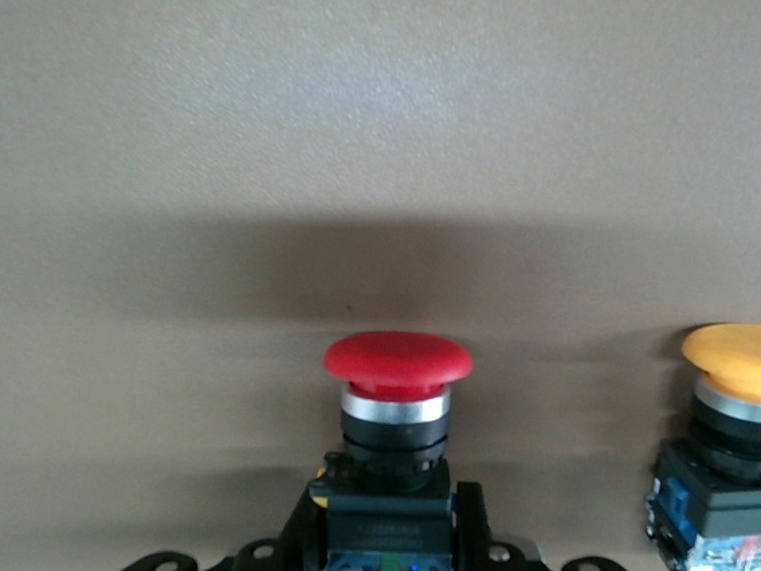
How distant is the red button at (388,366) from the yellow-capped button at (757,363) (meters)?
0.095 meters
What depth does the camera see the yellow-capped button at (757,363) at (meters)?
0.134 meters
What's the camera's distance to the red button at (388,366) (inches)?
5.0 inches
